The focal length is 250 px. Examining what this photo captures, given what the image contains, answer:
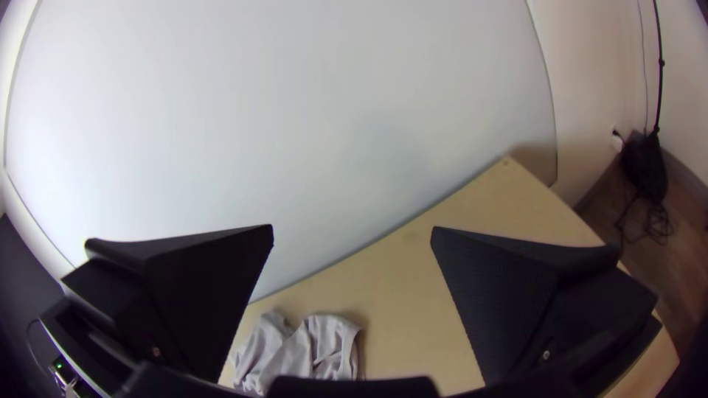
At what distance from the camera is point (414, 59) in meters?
0.447

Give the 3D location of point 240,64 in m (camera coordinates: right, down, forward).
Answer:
(-0.198, -0.183, 0.389)

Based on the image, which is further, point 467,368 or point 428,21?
point 428,21

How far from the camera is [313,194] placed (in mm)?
546

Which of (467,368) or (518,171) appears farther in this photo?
(518,171)

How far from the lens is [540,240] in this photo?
361mm

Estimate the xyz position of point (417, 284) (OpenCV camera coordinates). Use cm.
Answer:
(13.0, 23.4, 46.2)

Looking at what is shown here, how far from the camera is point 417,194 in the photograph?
0.602 meters

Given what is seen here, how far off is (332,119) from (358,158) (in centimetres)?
10.0

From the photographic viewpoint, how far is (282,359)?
0.430 metres

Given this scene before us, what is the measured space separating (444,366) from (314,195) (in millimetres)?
433

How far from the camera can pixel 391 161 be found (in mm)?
545

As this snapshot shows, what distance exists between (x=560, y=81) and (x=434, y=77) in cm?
45.7

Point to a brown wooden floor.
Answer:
[686,281]

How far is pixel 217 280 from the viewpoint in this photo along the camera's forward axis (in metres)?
0.063

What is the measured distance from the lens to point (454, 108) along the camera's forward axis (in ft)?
1.680

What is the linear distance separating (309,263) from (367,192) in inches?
10.38

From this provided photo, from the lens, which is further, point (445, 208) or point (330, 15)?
point (445, 208)
